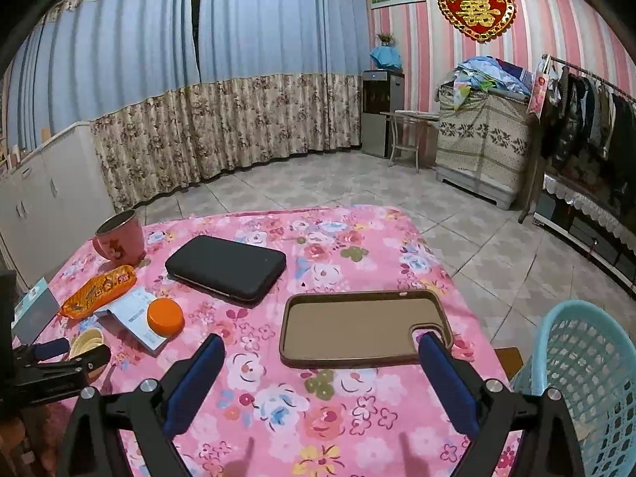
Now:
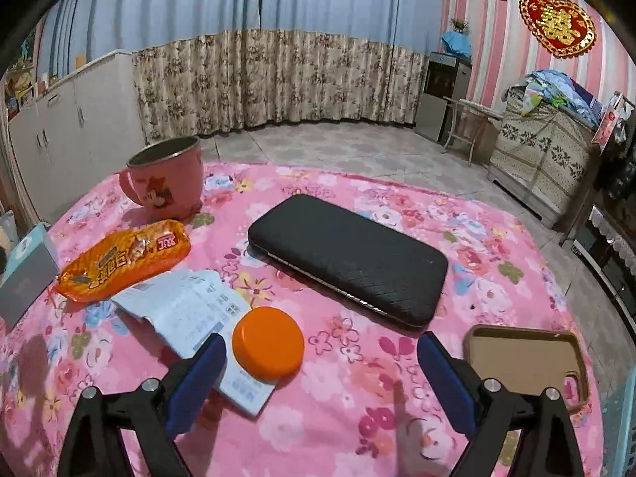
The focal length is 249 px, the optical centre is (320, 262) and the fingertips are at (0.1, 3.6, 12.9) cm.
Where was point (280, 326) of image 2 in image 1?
[169, 307]
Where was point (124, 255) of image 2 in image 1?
[100, 289]
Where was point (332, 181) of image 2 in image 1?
[226, 221]
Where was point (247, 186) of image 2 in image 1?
[173, 237]
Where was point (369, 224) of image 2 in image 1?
[236, 245]
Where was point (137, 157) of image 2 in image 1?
[101, 227]
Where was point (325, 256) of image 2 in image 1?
[202, 270]
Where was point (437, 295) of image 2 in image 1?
[272, 280]
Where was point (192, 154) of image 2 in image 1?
[132, 222]
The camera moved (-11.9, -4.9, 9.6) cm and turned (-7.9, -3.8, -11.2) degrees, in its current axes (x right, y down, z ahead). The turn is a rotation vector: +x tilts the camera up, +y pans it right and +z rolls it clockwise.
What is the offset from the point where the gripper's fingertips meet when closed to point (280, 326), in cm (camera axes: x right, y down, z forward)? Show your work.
Same point in image 1: (169, 307)
Lens distortion: too large to triangulate
Estimated depth ≈ 13.0 cm
Right of the camera = (x - centre x) · depth / focal length = (280 - 320) · 13.0 / 249 = -2.1 cm
Down from the camera = (y - centre y) · depth / focal length = (326 - 262) · 13.0 / 249 = 3.3 cm
From the fingertips = (right, down, depth) - fingertips = (-2.1, 3.3, 13.0) - (0.1, 3.6, 12.9) = (-2.2, -0.3, 0.1) cm
Is that point where the fingertips would close? maybe
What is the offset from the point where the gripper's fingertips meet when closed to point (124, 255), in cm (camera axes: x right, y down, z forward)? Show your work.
Same point in image 1: (100, 289)
Lens distortion: too large to triangulate
Estimated depth ≈ 16.1 cm
Right of the camera ≈ -16.5 cm
Down from the camera ≈ -0.6 cm
From the fingertips = (right, down, depth) - fingertips = (-16.5, -0.6, 16.1) - (0.1, 3.6, 12.9) = (-16.6, -4.2, 3.2) cm
Is that point where the fingertips would close? no
